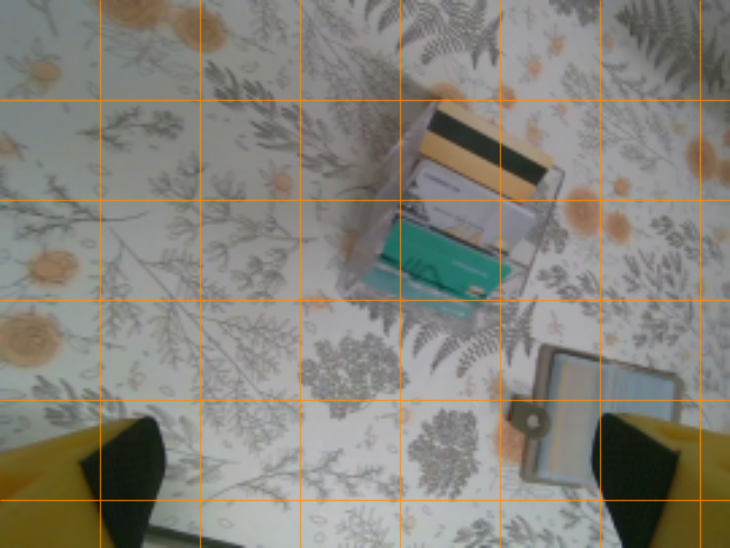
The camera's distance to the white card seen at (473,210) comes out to 11 inches.
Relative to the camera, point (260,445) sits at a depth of 10 inches.
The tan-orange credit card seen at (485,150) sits 11 inches from the camera.
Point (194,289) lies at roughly 10 inches from the camera.
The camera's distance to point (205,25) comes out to 11 inches.
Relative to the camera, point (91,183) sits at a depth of 10 inches.
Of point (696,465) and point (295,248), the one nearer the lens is point (696,465).
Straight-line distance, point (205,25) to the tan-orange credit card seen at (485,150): 7 inches.
